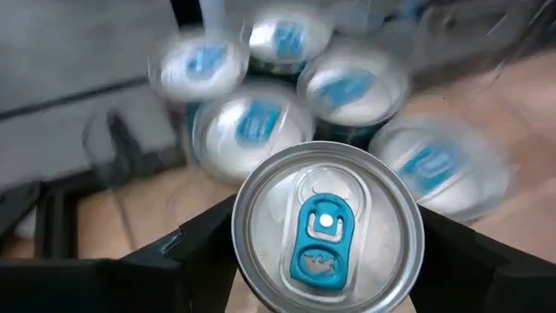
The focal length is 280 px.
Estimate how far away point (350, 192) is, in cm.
8.6
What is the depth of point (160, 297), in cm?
5.0
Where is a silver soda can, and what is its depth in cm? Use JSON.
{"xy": [450, 166], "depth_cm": 11.3}
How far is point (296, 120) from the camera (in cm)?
12.4
